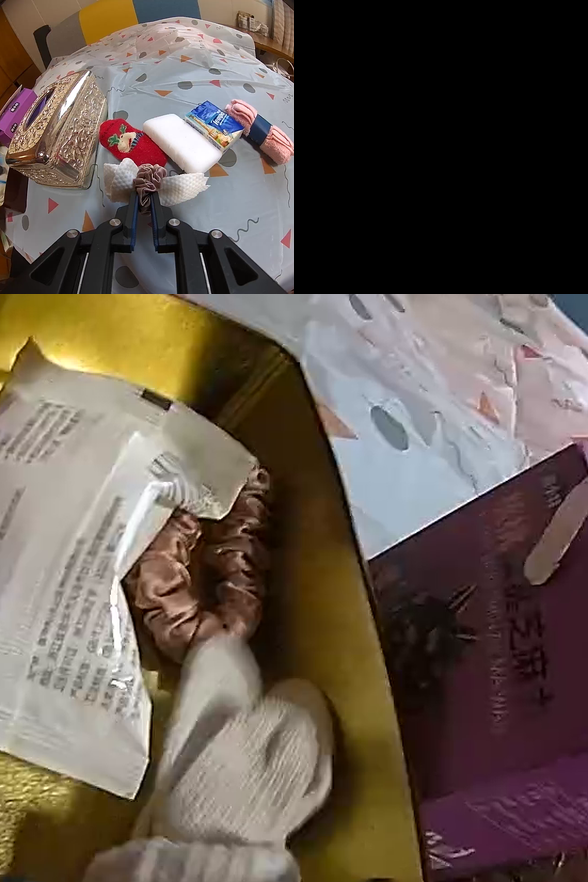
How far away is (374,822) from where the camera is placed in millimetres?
160

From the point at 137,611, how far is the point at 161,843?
8.2 cm

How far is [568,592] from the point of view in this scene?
160 mm

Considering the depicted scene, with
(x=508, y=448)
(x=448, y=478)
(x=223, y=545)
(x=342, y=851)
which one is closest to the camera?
(x=342, y=851)

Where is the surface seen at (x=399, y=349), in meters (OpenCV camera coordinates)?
(0.089, -0.195, 0.506)

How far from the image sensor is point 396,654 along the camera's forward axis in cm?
20.0

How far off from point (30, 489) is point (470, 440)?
369mm

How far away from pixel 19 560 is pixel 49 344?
110mm

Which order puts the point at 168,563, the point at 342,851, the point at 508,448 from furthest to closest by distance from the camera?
the point at 508,448 > the point at 168,563 > the point at 342,851

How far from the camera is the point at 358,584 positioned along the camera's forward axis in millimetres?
185

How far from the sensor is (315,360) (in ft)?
1.19

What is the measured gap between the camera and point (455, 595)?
0.19 m

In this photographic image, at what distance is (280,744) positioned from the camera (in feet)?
0.51

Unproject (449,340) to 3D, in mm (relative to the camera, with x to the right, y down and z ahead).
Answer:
(156, -246, 603)

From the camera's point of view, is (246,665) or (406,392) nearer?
(246,665)

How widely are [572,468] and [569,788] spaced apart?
9.4cm

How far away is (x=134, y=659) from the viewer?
0.463ft

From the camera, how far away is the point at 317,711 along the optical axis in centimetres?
17.3

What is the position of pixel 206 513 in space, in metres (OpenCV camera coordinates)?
(-0.024, -0.021, 0.187)

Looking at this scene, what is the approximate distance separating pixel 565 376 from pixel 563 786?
1.997 ft

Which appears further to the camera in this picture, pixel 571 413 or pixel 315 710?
pixel 571 413

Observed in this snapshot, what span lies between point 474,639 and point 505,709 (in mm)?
26

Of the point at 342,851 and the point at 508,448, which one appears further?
the point at 508,448
